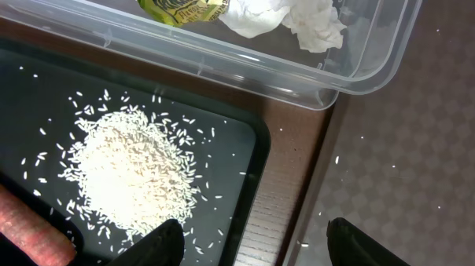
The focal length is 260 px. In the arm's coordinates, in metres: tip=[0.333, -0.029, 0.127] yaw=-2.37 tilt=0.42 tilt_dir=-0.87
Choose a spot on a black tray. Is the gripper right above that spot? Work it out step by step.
Black tray: at (37, 107)
Where the gripper would land: (247, 174)
Error right in the image ~ -0.189 m
Error up in the image ~ 0.058 m
Image right, in the arm's axes = (cos(yaw), sin(yaw)) = (cos(-2.37), sin(-2.37)) = (-0.717, -0.697)
Image up, in the arm's axes = (-sin(yaw), cos(yaw)) = (0.697, -0.717)
Move = error right * image right + error up * image up = -0.189 * (-0.717, -0.697) + 0.058 * (0.697, -0.717) = (0.176, 0.090) m
New position = tip + move = (0.333, -0.029) + (0.176, 0.090) = (0.509, 0.061) m
Distance to move = sqrt(0.176**2 + 0.090**2) = 0.198 m
Lined up (within 0.02 m)? 0.198 >= 0.02, so no
